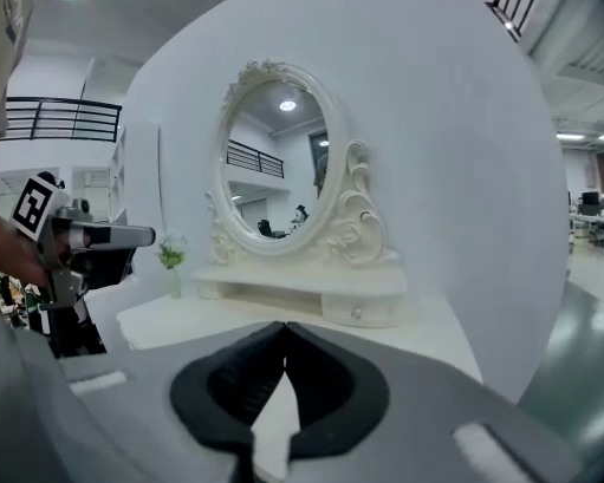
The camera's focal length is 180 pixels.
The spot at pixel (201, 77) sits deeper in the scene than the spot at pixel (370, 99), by 29.3 cm.
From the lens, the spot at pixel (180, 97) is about 83.9 cm away.
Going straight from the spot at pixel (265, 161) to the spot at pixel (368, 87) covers 43.3 cm.
